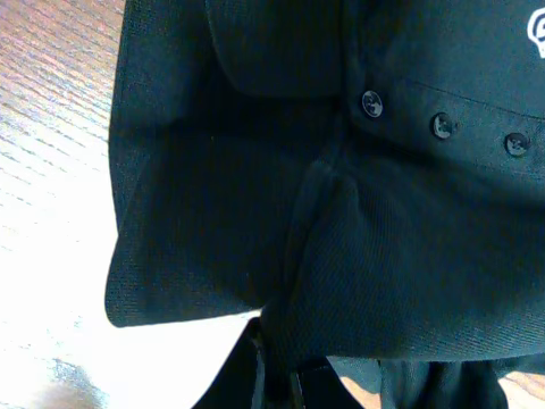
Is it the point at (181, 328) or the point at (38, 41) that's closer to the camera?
the point at (38, 41)
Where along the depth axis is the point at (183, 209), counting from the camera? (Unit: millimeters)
138 millimeters
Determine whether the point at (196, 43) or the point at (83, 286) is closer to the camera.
the point at (196, 43)
